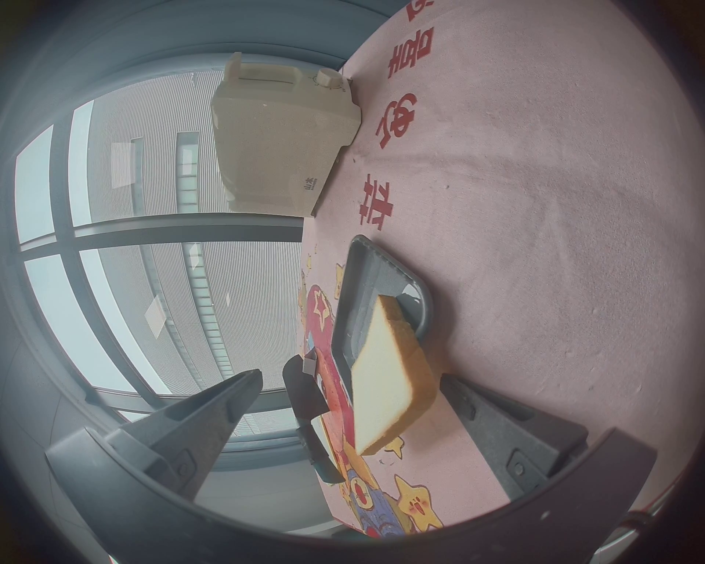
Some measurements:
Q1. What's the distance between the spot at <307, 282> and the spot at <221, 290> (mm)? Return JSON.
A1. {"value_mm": 682}

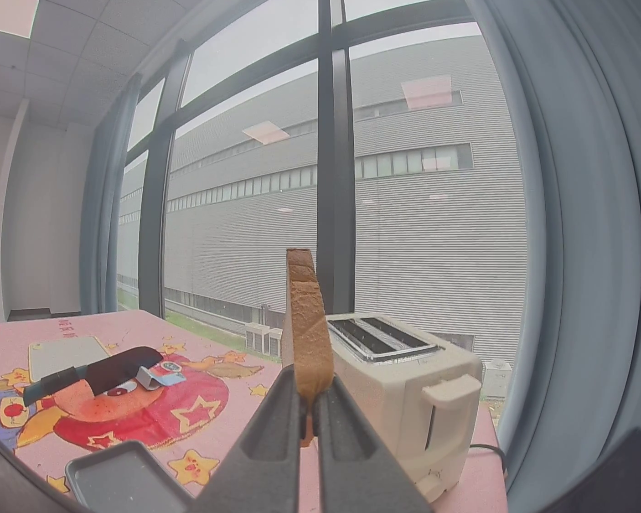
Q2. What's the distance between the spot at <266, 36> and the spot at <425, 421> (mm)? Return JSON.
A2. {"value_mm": 1743}

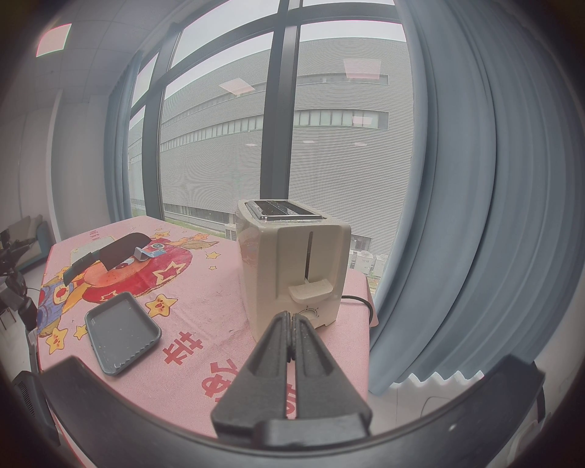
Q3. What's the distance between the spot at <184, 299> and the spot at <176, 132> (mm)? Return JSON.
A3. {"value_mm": 1460}

